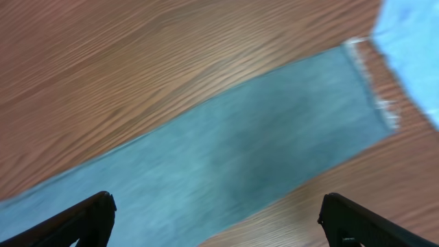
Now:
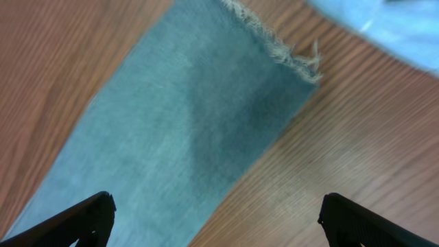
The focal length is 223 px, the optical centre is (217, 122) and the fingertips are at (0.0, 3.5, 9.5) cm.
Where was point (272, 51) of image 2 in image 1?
[375, 101]
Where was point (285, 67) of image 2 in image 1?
[380, 113]
